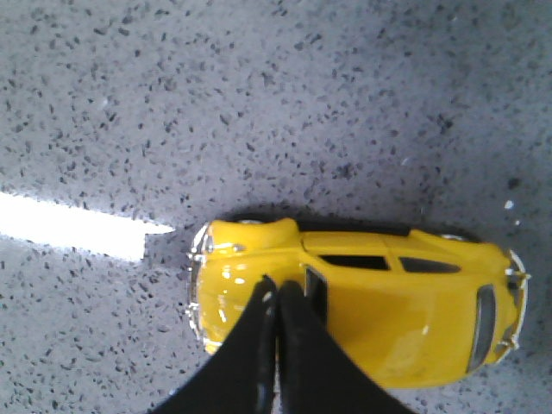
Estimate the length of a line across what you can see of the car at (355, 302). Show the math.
Actual size ≈ 12.3 cm
Edges: (188, 286), (523, 319)
Size in the image = sqrt((523 - 188)^2 + (319 - 286)^2) = 337 px
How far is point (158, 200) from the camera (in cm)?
15.5
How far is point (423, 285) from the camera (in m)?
0.124
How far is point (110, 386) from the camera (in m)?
0.163
